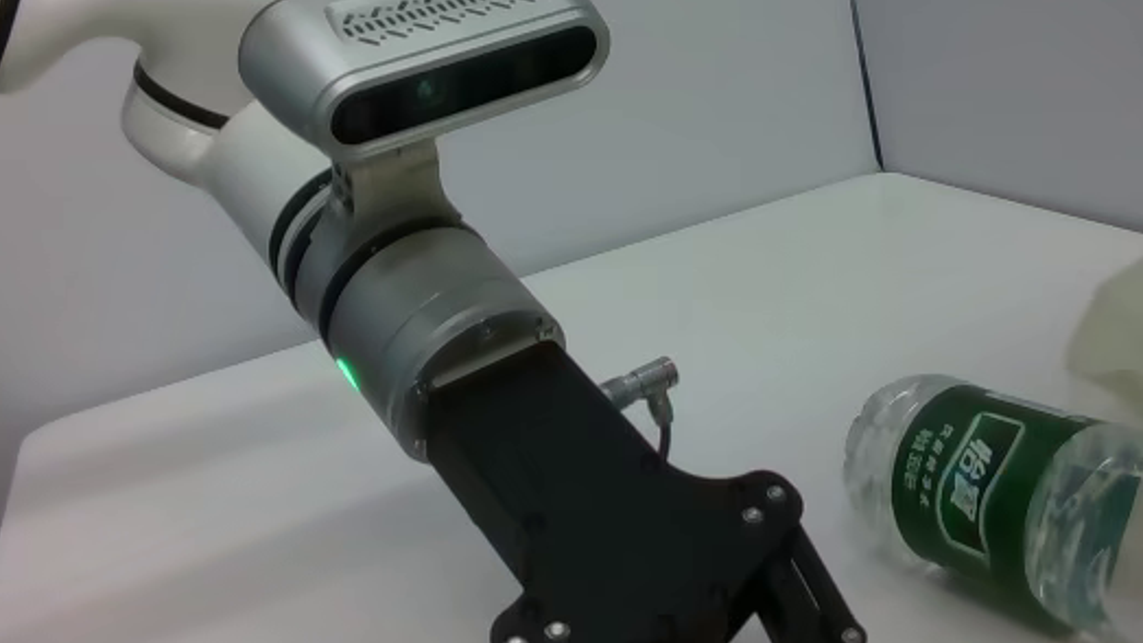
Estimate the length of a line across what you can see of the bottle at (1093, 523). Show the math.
Real span: about 5.8 cm
Opposite edges: (1055, 619), (1131, 430)
Apparent span = sqrt((1131 - 1055)^2 + (619 - 430)^2) = 204 px
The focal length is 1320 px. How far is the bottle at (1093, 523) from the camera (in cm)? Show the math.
Depth = focal length * real span / apparent span = 1320 * 5.8 / 204 = 37.5 cm
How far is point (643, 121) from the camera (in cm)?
90.8
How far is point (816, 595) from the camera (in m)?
0.315
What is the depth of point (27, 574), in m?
0.587
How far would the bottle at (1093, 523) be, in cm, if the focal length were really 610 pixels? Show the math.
Depth = focal length * real span / apparent span = 610 * 5.8 / 204 = 17.3 cm
